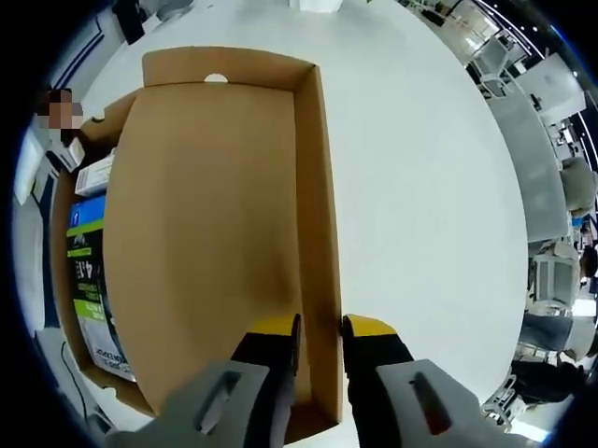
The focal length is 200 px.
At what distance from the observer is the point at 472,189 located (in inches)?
9.14

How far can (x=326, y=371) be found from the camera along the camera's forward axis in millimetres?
110

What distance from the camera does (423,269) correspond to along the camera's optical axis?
18.2cm

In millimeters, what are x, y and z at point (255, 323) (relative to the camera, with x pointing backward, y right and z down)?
(-124, -39, 68)

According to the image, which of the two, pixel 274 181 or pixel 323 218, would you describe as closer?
pixel 323 218

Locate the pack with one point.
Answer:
(92, 299)

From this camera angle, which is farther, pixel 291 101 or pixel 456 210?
pixel 456 210

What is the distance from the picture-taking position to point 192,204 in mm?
118

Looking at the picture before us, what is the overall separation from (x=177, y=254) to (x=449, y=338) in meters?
0.33

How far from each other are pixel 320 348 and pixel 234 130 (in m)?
0.17

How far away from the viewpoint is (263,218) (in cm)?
13.3

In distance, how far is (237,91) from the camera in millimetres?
134

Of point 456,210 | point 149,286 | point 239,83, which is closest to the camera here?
point 149,286

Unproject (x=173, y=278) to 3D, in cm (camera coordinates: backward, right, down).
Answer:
(-10.8, -9.5, 3.5)

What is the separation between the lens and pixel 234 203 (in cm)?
12.7

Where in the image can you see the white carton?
[92, 175]

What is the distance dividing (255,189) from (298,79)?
0.11 meters

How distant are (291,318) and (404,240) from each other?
0.14 meters

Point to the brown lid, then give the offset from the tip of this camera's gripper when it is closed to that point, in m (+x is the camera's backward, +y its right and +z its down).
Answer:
[202,234], offset (0.009, -0.084, -0.050)

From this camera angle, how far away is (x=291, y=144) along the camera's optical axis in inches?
5.68
